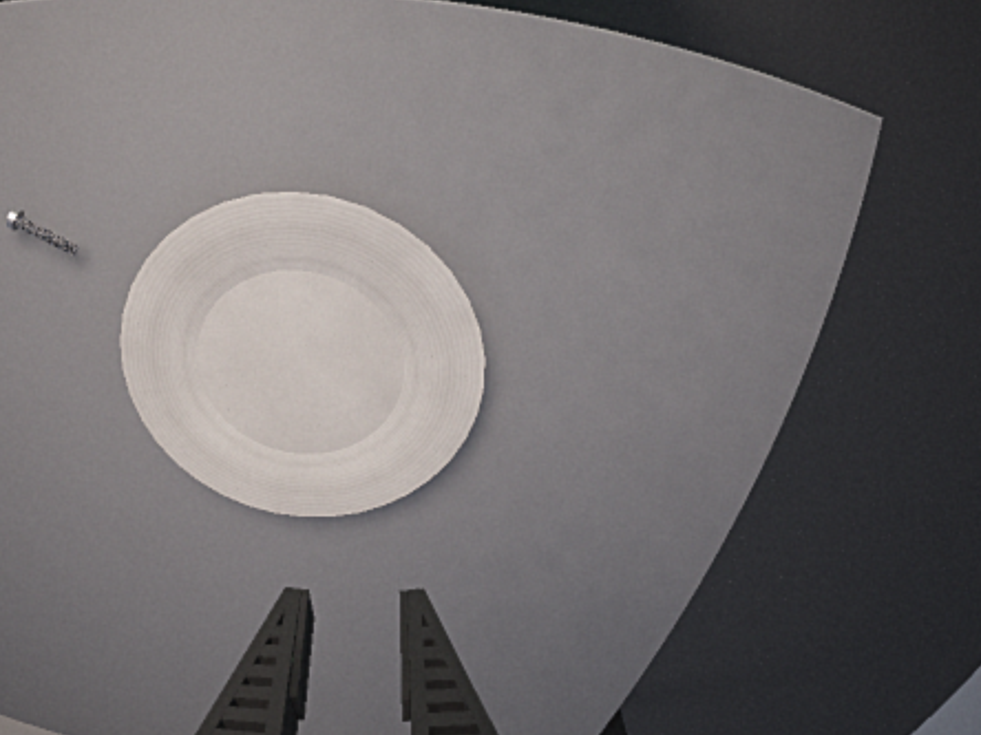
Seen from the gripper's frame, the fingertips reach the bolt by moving 22.9 centimetres to the left, 1.2 centimetres up and 26.0 centimetres forward.
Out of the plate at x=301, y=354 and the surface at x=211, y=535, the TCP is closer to the plate.
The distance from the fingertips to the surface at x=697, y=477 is 42.4 centimetres.
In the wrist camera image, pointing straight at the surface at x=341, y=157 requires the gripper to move up.
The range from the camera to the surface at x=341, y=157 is 34.2 centimetres.
